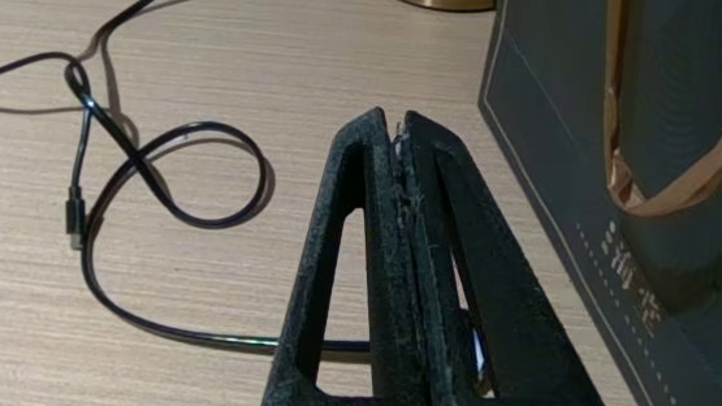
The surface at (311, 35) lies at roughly 52.0 centimeters from the camera.
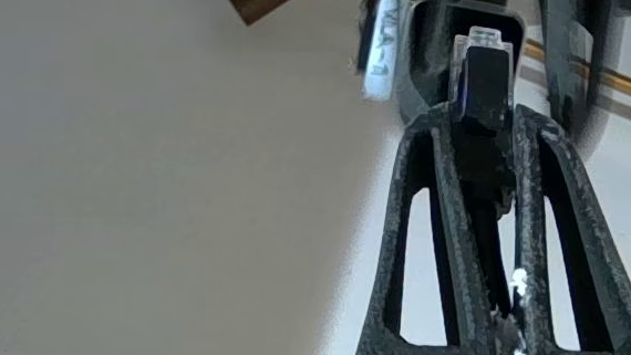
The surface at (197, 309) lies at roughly 42.8 centimeters from the camera.
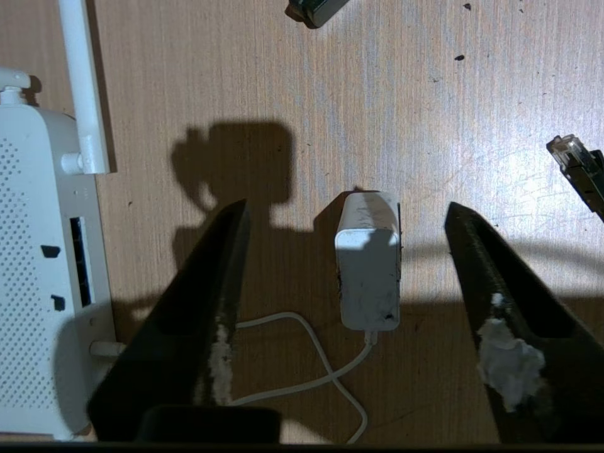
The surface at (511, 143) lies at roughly 20.9 centimeters from the camera.
